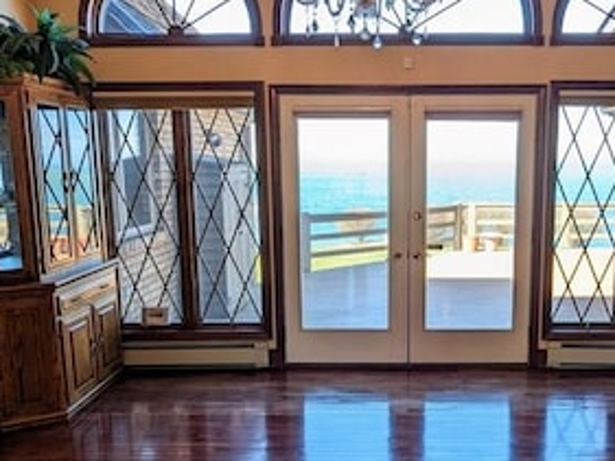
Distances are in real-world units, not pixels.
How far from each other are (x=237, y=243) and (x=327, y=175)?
0.86 meters

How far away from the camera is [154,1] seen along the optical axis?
15.9ft

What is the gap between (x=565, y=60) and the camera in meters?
4.41

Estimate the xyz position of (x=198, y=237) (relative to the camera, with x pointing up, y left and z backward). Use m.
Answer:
(-0.06, 0.80, -4.98)

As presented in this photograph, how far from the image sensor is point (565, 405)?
3.93 meters

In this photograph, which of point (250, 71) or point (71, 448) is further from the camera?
point (250, 71)

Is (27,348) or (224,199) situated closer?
(27,348)

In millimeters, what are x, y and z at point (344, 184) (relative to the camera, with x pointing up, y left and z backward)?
(330, -297, -4755)

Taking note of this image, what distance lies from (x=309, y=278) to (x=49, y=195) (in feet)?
6.03

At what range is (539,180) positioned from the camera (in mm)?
4519

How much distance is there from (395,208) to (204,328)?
172 cm

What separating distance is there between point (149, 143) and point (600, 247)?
344cm

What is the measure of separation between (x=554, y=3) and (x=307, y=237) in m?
2.41

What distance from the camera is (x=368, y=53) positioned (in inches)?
180

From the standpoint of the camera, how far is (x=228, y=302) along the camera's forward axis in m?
5.02

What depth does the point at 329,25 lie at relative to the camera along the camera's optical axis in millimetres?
4740

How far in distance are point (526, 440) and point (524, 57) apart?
264 cm

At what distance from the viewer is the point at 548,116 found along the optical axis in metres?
4.46

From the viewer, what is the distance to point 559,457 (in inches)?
126

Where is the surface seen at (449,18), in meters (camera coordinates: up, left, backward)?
(1.49, -1.02, -4.53)

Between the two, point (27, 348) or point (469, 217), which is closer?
point (27, 348)
